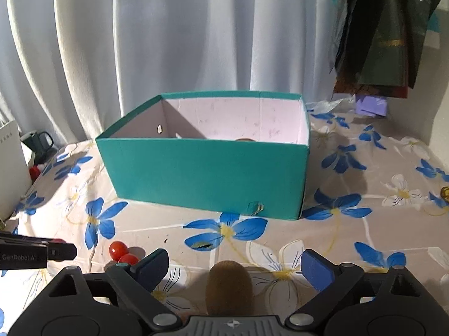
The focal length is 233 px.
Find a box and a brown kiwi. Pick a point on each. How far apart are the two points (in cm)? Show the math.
Box: at (205, 173), depth ≈ 27.8 cm
Brown kiwi: at (228, 287), depth ≈ 20.8 cm
Difference across the image ≈ 11.7 cm
Depth difference = 27.8 − 20.8 = 7.0 cm
Distance = √(difference across the image² + depth difference²) = √(11.7² + 7.0²) = 13.6 cm
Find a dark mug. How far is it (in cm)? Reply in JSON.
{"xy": [39, 142], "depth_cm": 49.5}
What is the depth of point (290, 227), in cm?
28.7
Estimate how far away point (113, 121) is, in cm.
54.4
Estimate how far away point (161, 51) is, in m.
0.46
